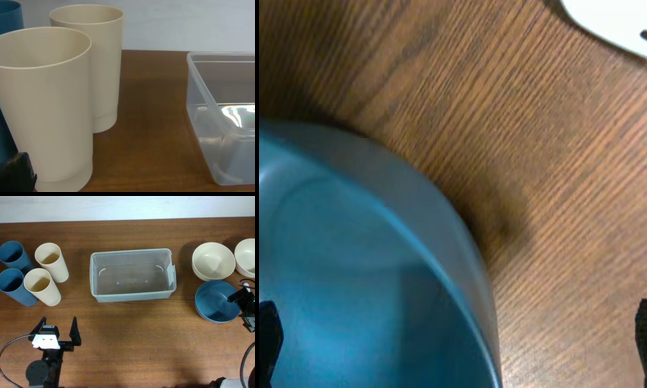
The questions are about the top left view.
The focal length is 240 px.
(1) Do you know how far the fingertips are from the cream cup @ (46, 108)? Use millimetres.
Solution: 127 mm
